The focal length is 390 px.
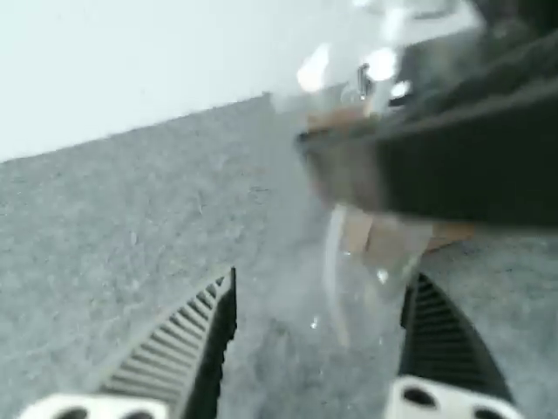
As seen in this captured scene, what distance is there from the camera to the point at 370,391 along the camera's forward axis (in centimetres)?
21.3

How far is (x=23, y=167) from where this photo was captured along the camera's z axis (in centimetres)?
36.3

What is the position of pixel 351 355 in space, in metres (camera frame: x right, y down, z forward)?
(0.043, 0.082, 0.226)

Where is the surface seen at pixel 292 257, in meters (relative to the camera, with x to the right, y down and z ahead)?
(0.010, 0.031, 0.272)

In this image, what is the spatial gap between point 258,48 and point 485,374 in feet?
1.42

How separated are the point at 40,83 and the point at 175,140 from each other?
153 mm

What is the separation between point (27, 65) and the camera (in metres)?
0.38

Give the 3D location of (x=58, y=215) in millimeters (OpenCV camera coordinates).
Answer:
(-176, 2, 317)

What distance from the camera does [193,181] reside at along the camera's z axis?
0.33 meters

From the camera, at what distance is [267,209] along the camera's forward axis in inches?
11.83

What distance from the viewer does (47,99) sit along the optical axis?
398 mm

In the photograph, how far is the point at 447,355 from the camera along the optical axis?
8.8 cm

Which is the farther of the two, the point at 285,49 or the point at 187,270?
the point at 285,49

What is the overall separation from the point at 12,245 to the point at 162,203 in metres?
0.12

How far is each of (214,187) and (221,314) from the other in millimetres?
222

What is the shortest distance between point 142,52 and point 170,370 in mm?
396

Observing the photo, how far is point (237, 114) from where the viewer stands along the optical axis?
38.4cm

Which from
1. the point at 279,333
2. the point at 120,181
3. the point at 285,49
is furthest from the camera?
the point at 285,49

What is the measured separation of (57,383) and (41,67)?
0.30 m

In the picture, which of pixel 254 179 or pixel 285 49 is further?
pixel 285 49

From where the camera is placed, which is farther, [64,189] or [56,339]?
[64,189]

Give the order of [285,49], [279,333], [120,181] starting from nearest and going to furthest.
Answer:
[279,333] → [120,181] → [285,49]

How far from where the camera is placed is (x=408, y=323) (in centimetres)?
10.0
